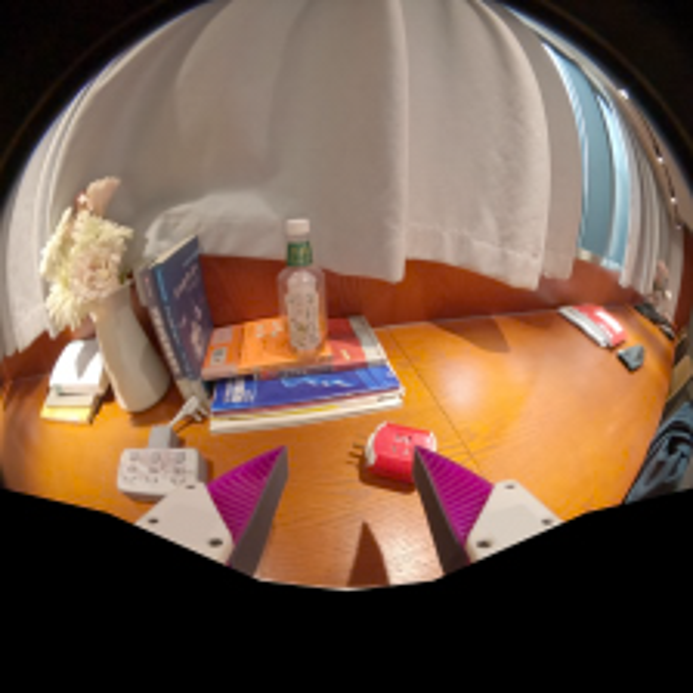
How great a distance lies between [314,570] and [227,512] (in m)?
0.210

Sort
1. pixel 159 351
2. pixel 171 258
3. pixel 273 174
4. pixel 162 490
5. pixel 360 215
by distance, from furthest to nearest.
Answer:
pixel 159 351
pixel 273 174
pixel 360 215
pixel 171 258
pixel 162 490

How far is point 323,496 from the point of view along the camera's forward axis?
0.932ft

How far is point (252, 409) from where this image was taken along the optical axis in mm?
366

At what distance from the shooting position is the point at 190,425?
0.358 m

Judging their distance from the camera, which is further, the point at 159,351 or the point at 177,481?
the point at 159,351

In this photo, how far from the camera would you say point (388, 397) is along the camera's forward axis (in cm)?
40.6

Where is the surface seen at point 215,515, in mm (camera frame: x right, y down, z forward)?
(-49, 62, 76)

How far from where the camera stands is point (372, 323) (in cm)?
59.0

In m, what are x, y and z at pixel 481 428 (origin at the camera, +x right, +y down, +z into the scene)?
(0.203, 0.126, 0.362)

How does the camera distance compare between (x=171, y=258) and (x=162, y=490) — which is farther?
(x=171, y=258)

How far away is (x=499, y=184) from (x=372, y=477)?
1.688 feet

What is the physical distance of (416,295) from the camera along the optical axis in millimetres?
579

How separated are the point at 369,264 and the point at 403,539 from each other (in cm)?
36.5

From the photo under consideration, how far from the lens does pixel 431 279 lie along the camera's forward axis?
56.8cm

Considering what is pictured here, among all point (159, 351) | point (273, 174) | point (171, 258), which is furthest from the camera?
point (159, 351)

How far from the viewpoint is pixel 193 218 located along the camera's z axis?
1.222ft

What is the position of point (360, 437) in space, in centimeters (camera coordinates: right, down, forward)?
(1.8, 12.6, 35.7)

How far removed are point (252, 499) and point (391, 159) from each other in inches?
14.54

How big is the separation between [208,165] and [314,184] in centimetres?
19.8

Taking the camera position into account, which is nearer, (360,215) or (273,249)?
(360,215)

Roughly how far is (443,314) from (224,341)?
49.1 centimetres

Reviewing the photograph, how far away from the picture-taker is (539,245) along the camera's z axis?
0.361 m
